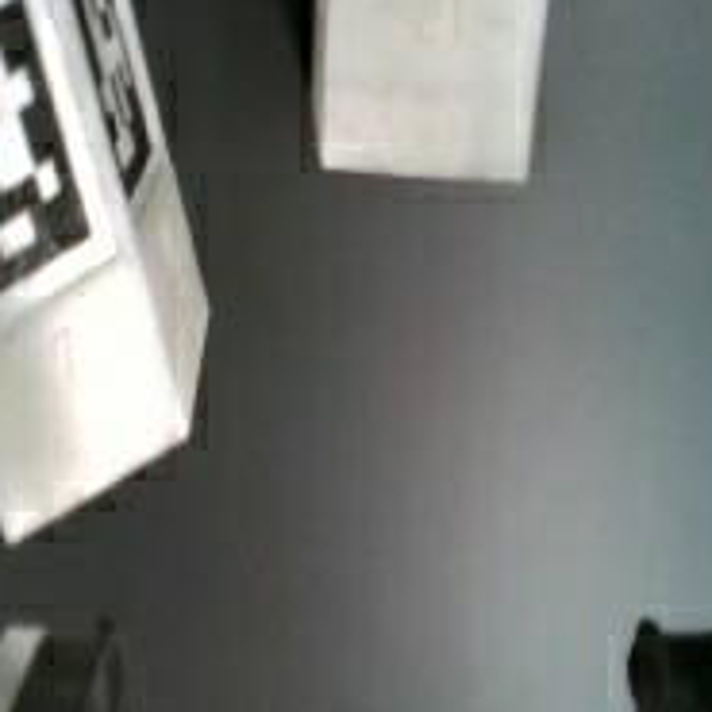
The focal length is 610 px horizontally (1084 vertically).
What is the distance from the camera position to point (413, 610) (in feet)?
0.48

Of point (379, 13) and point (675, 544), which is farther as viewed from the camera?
point (675, 544)

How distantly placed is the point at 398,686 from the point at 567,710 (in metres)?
0.04

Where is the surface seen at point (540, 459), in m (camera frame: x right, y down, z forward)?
(0.042, 0.013, 0.140)

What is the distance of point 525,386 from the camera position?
13.6 centimetres

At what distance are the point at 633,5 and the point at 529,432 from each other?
53 millimetres

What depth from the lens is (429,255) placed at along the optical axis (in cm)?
12.6

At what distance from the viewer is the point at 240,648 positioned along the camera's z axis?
0.14m

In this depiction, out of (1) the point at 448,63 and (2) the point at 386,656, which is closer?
(1) the point at 448,63

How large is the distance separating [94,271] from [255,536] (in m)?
0.06

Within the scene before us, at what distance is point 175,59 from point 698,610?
5.64 inches

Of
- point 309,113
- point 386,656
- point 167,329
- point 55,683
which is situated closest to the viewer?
point 55,683

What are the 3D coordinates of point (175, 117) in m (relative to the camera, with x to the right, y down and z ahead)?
(-0.034, -0.025, 0.114)

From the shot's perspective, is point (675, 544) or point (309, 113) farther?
point (675, 544)

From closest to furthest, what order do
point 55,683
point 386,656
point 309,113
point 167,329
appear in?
1. point 55,683
2. point 167,329
3. point 309,113
4. point 386,656

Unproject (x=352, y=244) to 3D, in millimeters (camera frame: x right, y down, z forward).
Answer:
(-1, -13, 124)

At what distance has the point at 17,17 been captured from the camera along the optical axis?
80 mm

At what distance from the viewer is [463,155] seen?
0.09 m

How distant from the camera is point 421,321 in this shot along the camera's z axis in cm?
12.9

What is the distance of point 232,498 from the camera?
0.438 feet

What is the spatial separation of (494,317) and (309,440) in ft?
0.14

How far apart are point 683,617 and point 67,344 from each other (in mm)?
146

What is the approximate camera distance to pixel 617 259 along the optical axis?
13.1 cm
